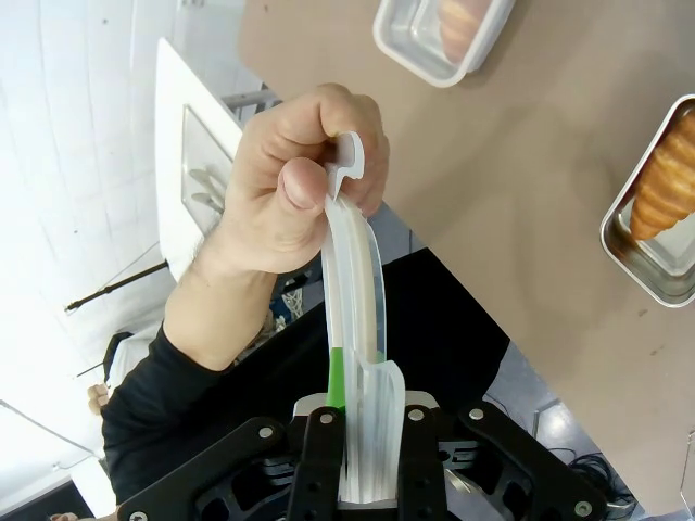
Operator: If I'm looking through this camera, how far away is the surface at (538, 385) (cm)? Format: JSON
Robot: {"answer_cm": 156.1}
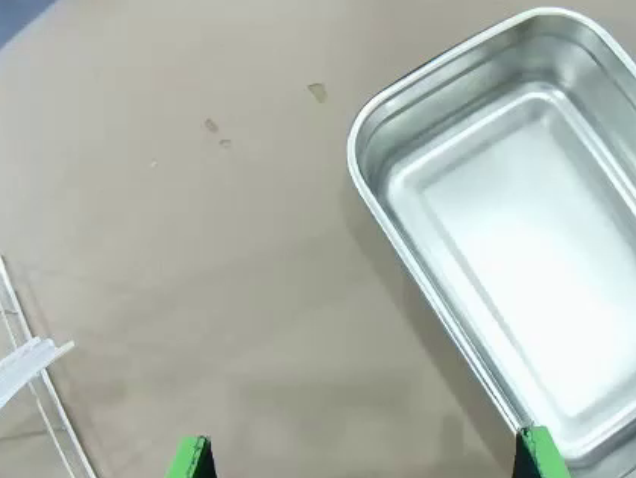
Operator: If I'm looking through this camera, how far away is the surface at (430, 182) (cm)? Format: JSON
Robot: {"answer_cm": 25.4}
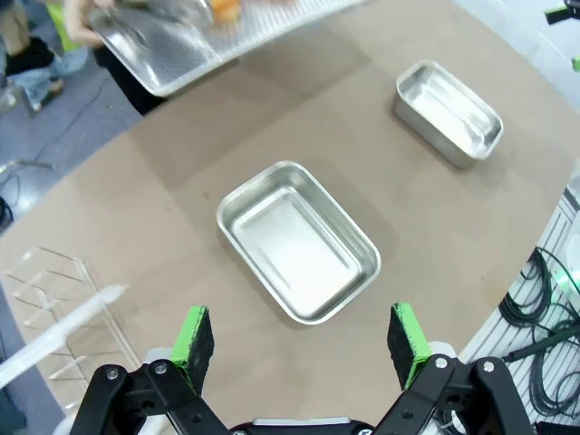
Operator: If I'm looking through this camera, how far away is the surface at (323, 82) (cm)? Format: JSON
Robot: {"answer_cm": 52.7}
